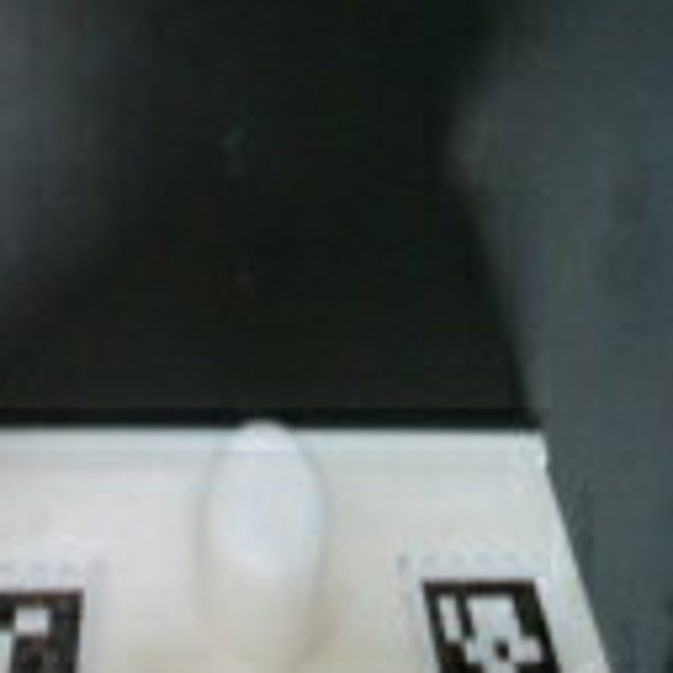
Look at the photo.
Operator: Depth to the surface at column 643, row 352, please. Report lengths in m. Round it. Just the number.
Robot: 0.16
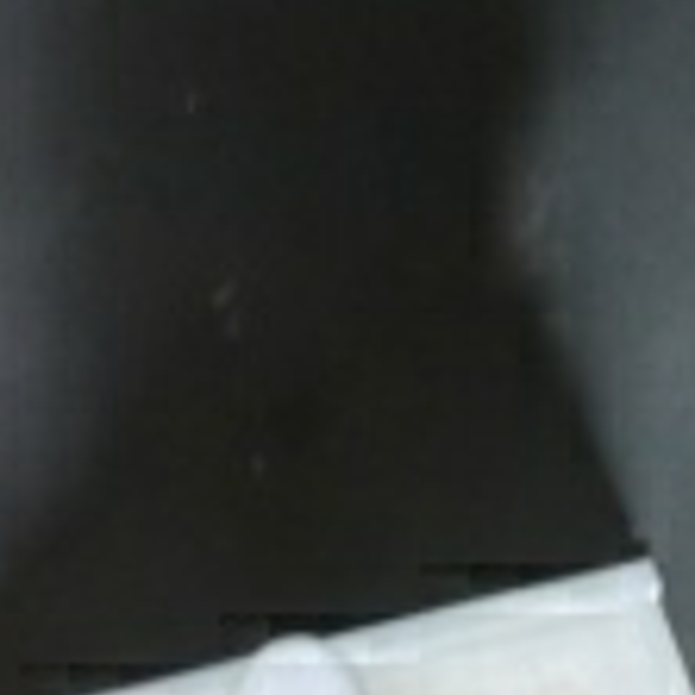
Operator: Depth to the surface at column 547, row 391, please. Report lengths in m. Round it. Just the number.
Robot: 0.14
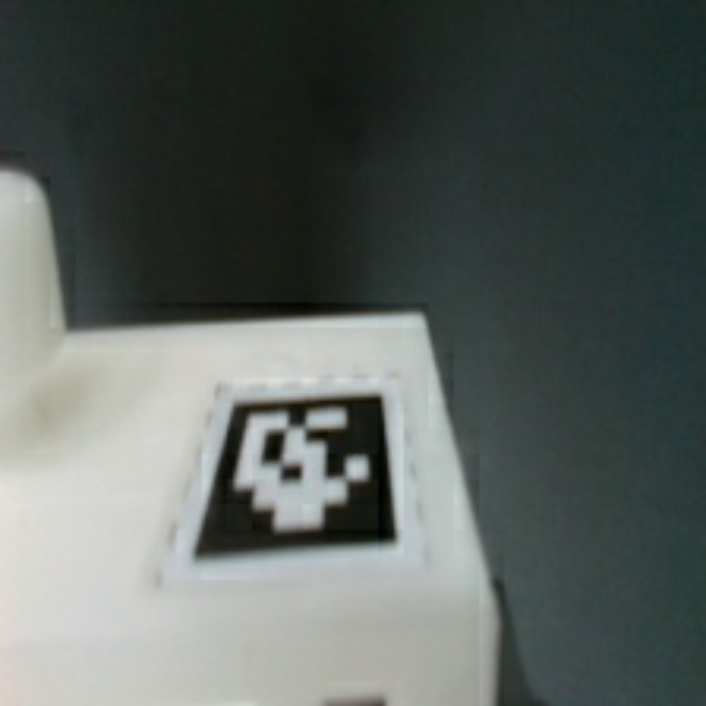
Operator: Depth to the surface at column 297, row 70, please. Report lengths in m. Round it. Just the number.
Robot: 0.12
